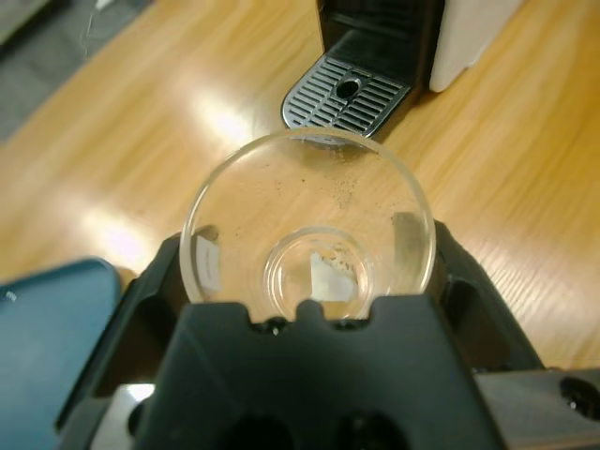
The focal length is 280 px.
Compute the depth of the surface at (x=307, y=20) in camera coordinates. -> Depth: 29.4 cm.
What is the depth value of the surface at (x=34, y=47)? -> The camera is 219.7 cm from the surface at (x=34, y=47).
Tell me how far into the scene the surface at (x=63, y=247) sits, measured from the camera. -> 25.8 cm.
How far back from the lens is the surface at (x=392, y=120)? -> It's about 20.5 cm away.
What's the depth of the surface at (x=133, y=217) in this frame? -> Its depth is about 25.1 cm.
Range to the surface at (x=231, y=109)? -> About 27.2 cm from the camera.
